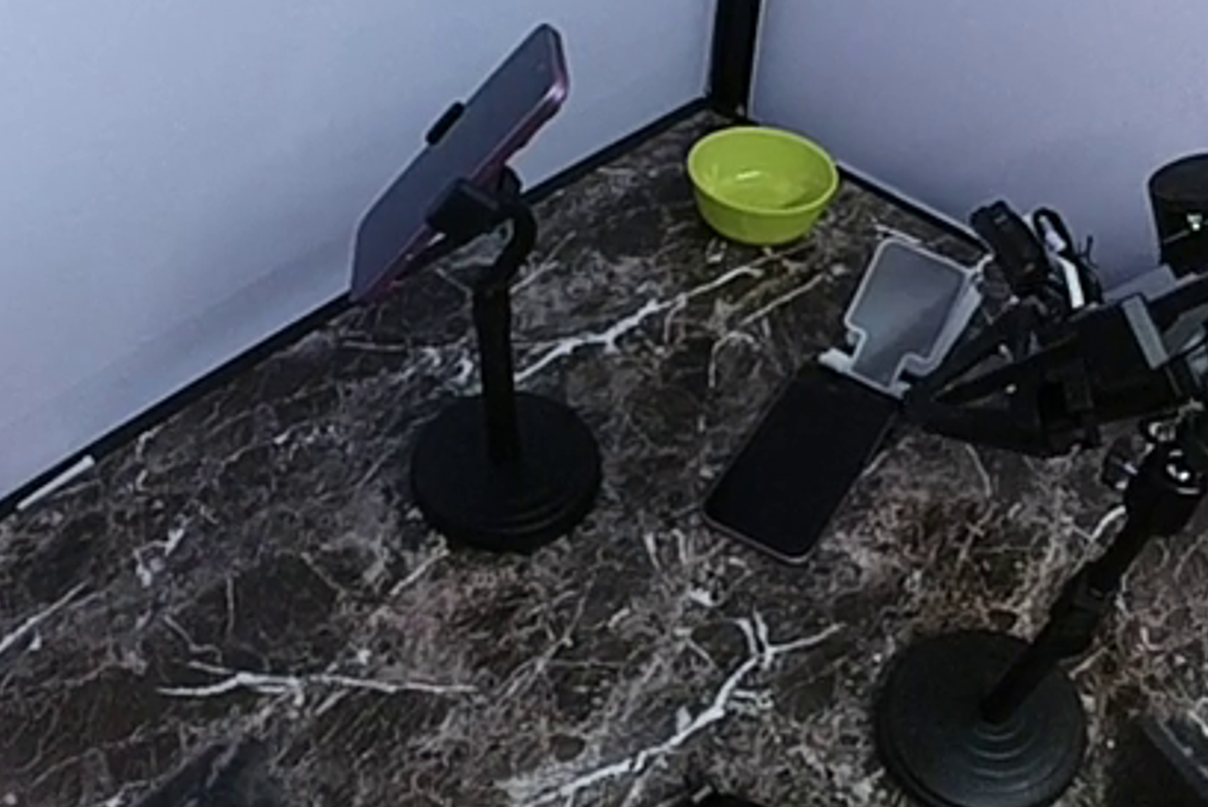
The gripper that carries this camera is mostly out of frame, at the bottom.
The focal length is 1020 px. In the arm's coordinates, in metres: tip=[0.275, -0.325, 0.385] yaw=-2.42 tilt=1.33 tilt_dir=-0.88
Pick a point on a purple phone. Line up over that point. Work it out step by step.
Purple phone: pixel (474, 143)
Going straight down, the gripper lands: below the image
Gap right in the image ~ -0.083 m
Gap up in the image ~ 0.340 m
Image right, in the arm's axes = (cos(yaw), sin(yaw)) = (cos(-2.42), sin(-2.42)) = (-0.751, -0.661)
Image up, in the arm's axes = (-sin(yaw), cos(yaw)) = (0.661, -0.751)
Move = gap right * image right + gap up * image up = -0.083 * (-0.751, -0.661) + 0.340 * (0.661, -0.751) = (0.287, -0.200) m
Target = tip + move = (0.275, -0.325) + (0.287, -0.200) = (0.562, -0.525) m
Distance to move = sqrt(0.287**2 + (-0.200)**2) = 0.350 m
Lined up already (within 0.02 m)? 0.350 >= 0.02, so no
